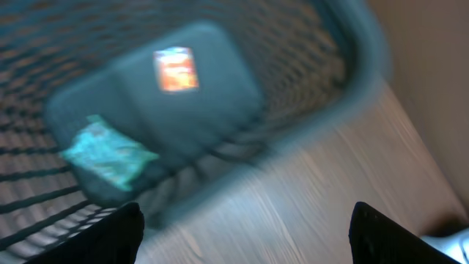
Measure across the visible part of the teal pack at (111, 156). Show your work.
True span ≈ 12.8 cm
Opposite edges: (77, 134), (138, 175)
Apparent span = √((138 − 77)² + (175 − 134)²) = 73 px
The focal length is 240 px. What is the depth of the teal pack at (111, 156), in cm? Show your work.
Depth = focal length × true span / apparent span = 240 × 12.8 / 73 = 42.1 cm
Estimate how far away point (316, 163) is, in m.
0.501
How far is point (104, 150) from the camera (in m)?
0.395
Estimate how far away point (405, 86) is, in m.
0.545
